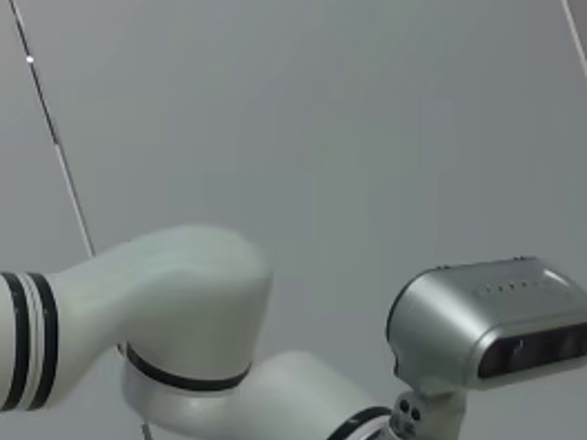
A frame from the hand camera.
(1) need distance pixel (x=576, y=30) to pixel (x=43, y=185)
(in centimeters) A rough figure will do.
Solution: Somewhere around 42 cm.
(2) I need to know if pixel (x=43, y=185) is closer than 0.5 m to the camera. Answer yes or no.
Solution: no
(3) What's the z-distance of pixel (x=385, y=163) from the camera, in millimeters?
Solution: 987 mm or so.
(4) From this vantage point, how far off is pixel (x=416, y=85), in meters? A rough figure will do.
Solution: It's about 1.00 m away.
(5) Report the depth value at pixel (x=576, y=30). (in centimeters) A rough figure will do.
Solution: Depth: 102 cm.
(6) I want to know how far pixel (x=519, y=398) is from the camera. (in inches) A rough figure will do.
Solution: 39 in or so.
